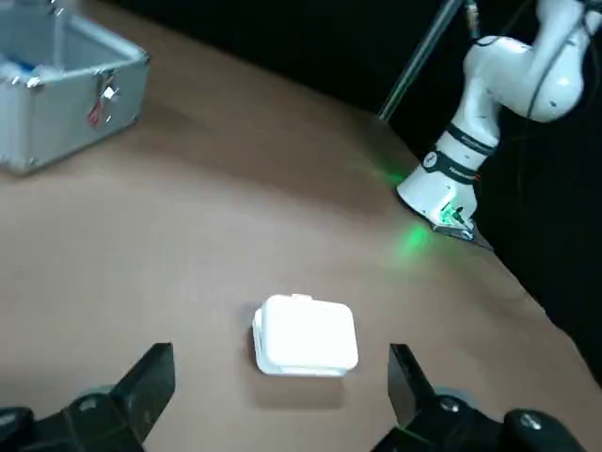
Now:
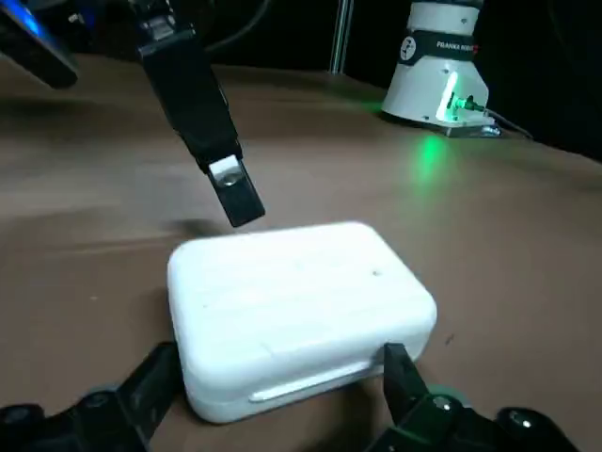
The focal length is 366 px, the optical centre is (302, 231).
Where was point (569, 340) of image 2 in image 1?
hidden
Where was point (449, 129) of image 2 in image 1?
[435, 226]
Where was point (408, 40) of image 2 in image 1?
[432, 154]
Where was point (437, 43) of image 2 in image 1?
[450, 167]
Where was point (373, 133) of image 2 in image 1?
[382, 212]
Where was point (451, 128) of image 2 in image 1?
[437, 226]
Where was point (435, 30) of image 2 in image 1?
[450, 157]
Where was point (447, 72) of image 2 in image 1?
[449, 188]
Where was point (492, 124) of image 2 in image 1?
[470, 230]
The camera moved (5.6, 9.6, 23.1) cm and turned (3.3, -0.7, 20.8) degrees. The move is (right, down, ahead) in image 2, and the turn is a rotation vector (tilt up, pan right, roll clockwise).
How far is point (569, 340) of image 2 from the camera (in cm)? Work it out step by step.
Same point in image 1: hidden, so can't triangulate
Depth ~ 19.9 cm
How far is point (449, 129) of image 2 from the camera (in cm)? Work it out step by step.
Same point in image 1: (435, 226)
Lens distortion: small
Corrected for the turn = (435, 226) rotated by (-3.3, 0.7, -20.8) degrees = (433, 199)
Disparity in y = 199 - 129 = 70 px
Pixels from centre = 199 - 231 = -32 px
Depth = (focal length * move down - pixels from centre * move ahead) / disparity = (366 * 9.6 - (-32) * 23.1) / 70 = (3513.6 - (-739.2)) / 70 = 4252.8 / 70 = 60.8 cm
